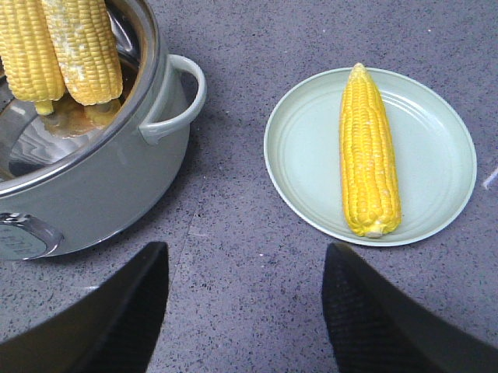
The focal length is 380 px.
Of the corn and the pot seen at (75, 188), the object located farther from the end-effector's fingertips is the corn.
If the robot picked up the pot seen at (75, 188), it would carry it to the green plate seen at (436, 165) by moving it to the right in the frame.
